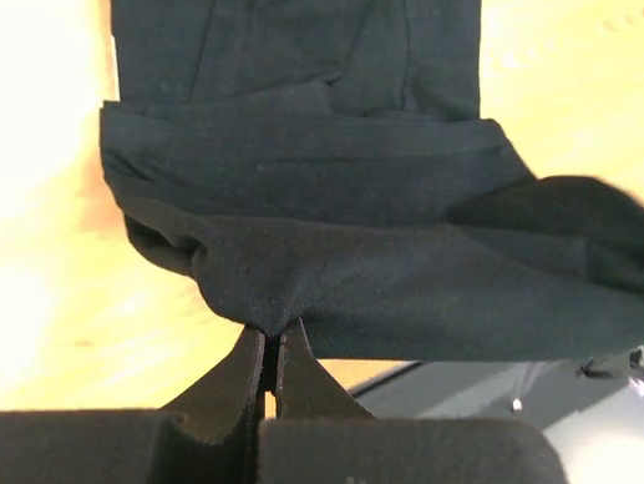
depth of the point at column 248, row 338
In m, please. -> 0.117m.
depth of the point at column 213, row 149
In m, please. -> 0.272m.
depth of the point at column 566, row 58
In m, please. -> 0.371m.
depth of the point at column 561, row 23
In m, please. -> 0.363m.
depth of the point at column 339, row 208
In m, please. -> 0.304m.
depth of the point at column 562, row 164
In m, please. -> 0.392m.
How far off is the point at column 427, row 404 from whoever took this picture, in m? -> 0.385m.
what is distance between the point at column 561, row 23 and the point at column 566, row 58
In m, please. -> 0.025m.
